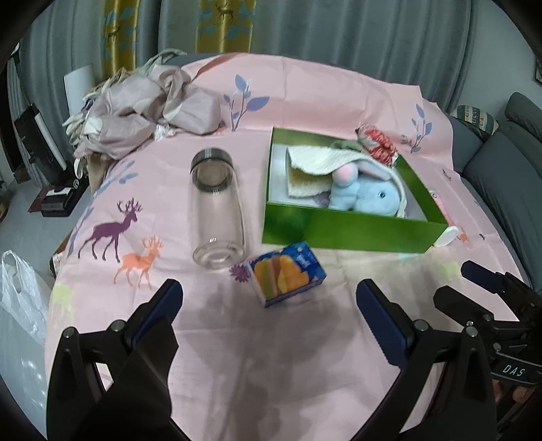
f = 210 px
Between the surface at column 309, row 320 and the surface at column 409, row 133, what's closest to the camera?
The surface at column 309, row 320.
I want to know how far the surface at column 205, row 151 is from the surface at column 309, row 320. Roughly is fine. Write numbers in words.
Ten inches.
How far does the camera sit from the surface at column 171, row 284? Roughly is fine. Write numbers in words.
Four inches.
